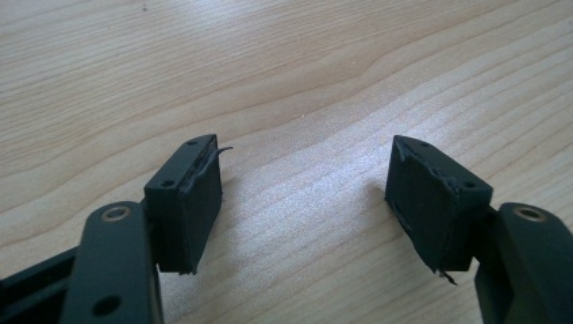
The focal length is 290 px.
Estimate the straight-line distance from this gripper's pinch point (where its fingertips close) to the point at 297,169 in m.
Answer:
0.008

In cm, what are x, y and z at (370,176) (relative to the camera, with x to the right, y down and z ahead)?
(3.2, 0.5, 11.1)

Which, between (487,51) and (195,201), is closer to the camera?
(195,201)

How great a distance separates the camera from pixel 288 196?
0.350ft

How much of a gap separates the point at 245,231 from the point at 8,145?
0.330 ft

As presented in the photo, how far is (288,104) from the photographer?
0.412ft

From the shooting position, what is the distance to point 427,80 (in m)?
0.133

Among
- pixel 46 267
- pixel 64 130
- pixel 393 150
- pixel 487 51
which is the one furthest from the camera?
pixel 487 51

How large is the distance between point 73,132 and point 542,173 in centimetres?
18.6

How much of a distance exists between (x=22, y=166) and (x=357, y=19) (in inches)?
6.35

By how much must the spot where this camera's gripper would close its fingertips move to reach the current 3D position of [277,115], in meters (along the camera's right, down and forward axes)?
(-0.008, -0.015, 0.015)

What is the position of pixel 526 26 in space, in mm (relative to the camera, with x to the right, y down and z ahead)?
(124, -71, 151)

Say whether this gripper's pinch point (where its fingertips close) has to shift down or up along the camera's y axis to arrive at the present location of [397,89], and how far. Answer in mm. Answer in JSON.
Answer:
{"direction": "up", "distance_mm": 28}

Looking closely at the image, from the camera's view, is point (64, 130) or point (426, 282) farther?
point (64, 130)

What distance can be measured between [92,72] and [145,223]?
0.104 meters

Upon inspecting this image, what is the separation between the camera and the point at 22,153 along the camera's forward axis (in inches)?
4.44

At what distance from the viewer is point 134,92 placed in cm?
12.7

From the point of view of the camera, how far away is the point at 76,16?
0.148 meters

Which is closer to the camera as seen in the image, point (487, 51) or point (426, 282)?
point (426, 282)

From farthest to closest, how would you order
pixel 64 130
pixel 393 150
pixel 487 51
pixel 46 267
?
pixel 487 51 > pixel 64 130 > pixel 393 150 > pixel 46 267

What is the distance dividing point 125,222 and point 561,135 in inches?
6.38

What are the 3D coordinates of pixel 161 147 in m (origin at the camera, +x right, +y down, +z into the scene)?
(-0.049, -0.006, 0.115)

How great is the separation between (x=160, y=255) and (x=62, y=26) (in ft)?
0.464

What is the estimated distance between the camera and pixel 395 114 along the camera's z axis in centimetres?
12.4

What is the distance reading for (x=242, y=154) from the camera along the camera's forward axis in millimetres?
114

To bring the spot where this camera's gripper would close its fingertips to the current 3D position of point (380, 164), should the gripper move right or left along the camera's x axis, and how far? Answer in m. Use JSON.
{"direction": "right", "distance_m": 0.032}

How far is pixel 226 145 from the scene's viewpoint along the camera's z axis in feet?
0.381
